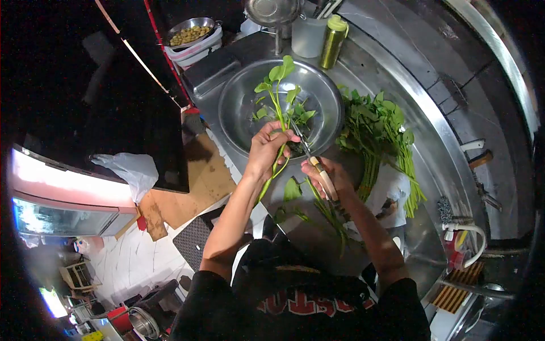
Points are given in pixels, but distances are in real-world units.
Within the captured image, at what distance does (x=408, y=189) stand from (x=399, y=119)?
0.986 feet

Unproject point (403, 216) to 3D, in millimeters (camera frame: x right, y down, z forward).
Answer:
(460, 171, 509)

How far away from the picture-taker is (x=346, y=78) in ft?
2.173

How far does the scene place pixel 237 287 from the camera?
465mm

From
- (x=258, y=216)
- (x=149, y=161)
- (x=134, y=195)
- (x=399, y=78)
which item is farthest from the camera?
(x=258, y=216)

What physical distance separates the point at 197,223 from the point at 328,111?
835 mm

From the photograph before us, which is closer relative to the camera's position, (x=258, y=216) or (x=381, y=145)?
(x=381, y=145)

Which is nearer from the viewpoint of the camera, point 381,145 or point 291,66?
point 291,66

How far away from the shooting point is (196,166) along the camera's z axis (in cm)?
131.9

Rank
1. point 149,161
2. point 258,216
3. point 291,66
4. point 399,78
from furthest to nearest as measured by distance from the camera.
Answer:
point 258,216 > point 149,161 > point 399,78 > point 291,66

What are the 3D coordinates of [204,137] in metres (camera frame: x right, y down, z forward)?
(-0.629, -0.272, 1.364)

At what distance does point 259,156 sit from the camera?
1.041 ft

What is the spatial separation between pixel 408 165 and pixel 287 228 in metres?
0.485

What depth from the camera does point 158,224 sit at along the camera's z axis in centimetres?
121.5

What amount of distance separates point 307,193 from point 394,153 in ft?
1.154

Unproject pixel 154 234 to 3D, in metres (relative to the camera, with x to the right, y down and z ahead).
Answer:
(-1.114, 0.575, 1.188)

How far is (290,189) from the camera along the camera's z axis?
544 mm

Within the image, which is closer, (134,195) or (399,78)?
(399,78)

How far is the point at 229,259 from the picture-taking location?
324 millimetres

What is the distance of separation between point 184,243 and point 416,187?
1.149 metres

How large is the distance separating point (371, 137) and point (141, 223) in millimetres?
1848

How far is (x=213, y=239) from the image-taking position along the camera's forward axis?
327 mm

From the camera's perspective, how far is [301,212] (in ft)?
1.736
